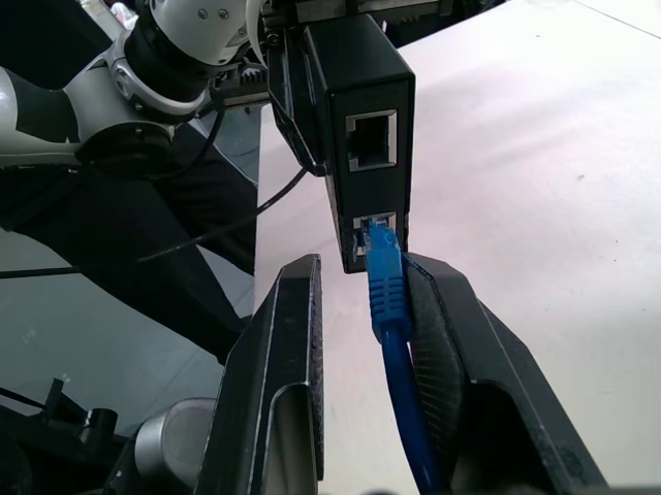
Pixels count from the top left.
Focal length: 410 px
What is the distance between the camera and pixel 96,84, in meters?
0.251m

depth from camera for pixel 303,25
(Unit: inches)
4.9in

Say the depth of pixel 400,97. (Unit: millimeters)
96mm

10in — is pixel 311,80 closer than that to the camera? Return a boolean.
true

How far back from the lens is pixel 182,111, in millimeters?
265mm

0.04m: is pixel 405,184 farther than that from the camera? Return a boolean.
true

